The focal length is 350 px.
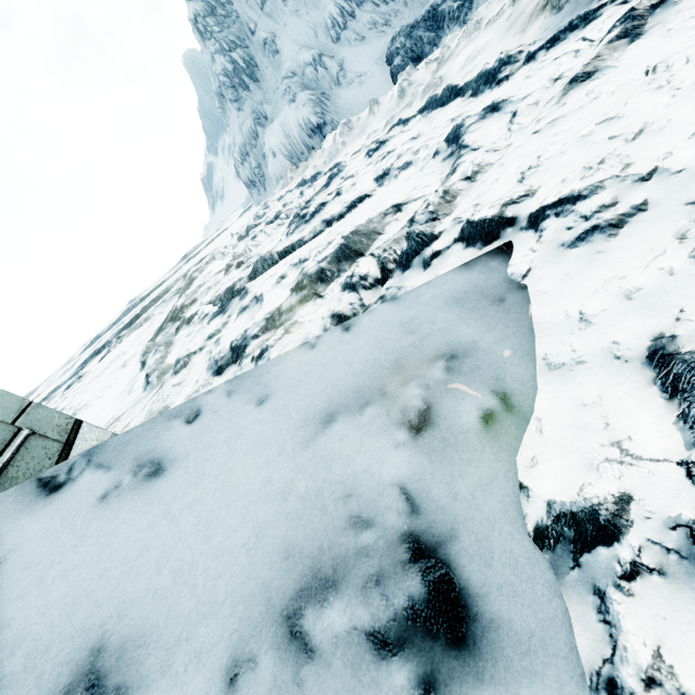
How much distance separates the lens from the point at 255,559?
110 centimetres

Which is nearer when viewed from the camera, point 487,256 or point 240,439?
point 240,439

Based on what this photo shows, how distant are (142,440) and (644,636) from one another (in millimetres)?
1884

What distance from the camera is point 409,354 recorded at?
1.60m

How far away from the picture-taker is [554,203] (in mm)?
1915

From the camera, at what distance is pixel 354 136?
11695mm

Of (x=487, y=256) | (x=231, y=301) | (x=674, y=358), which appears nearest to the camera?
(x=674, y=358)

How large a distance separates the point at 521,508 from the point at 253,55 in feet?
77.5

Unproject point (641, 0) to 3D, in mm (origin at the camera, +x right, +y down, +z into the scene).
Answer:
(2964, -3500, 3506)

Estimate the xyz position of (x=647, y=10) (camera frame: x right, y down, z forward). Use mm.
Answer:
(2938, -3299, 3400)

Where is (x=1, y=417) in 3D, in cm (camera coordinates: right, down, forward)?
(-303, 61, 305)

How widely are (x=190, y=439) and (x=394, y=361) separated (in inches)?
39.2

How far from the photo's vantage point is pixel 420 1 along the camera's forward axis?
15570 mm

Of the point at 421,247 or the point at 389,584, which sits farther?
the point at 421,247

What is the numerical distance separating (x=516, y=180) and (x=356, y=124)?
11.6m

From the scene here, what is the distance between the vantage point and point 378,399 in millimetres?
1405

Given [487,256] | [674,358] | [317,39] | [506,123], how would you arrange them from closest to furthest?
[674,358] → [487,256] → [506,123] → [317,39]

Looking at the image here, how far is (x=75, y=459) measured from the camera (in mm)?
1674

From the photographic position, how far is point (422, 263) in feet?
8.14

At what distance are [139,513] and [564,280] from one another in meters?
2.07

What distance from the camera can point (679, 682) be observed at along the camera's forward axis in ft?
2.41

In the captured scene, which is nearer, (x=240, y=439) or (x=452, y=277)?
(x=240, y=439)

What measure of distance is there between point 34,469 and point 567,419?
11.7ft
